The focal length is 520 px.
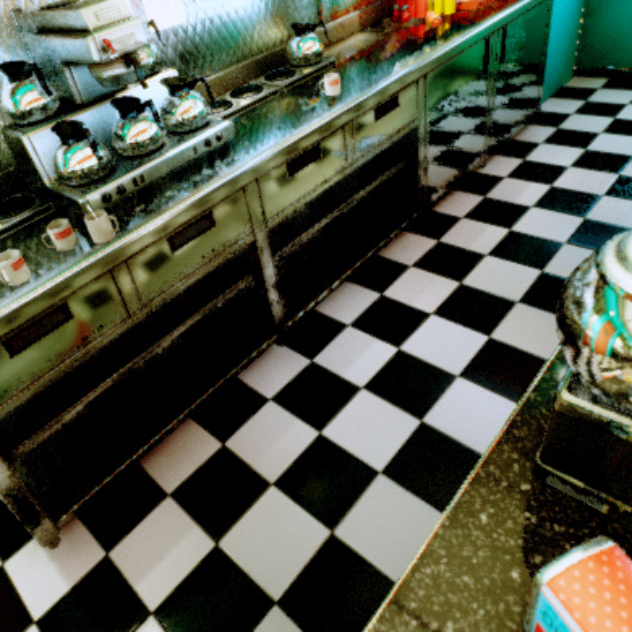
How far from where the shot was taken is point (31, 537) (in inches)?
90.1

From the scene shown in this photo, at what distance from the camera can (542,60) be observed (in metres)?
4.38

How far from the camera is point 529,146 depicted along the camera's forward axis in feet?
14.6

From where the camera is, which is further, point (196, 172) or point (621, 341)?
point (196, 172)

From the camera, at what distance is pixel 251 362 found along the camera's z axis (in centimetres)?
281

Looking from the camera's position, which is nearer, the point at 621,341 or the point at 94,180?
the point at 621,341

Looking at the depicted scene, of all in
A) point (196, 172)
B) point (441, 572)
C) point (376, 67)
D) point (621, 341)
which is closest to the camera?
point (621, 341)

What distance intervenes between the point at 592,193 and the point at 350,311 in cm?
201

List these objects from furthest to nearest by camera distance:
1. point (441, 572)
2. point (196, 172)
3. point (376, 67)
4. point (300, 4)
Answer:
1. point (300, 4)
2. point (376, 67)
3. point (196, 172)
4. point (441, 572)

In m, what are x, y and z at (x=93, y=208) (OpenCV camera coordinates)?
(-0.90, -0.44, 1.97)

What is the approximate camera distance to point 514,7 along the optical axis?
364 cm

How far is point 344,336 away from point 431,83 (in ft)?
5.47

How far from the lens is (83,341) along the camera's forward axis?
194 cm

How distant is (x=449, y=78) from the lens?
334cm

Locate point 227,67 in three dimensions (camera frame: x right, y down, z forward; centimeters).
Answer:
(-54, -153, 298)

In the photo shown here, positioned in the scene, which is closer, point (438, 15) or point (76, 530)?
point (76, 530)

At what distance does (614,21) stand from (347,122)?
3962 mm

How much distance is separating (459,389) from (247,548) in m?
1.22

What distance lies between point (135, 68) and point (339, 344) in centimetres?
177

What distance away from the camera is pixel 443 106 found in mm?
3400

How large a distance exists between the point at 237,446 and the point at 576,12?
5.13m

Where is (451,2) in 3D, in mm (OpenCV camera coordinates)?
(969, -2289, 3676)

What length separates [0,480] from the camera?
1887 millimetres
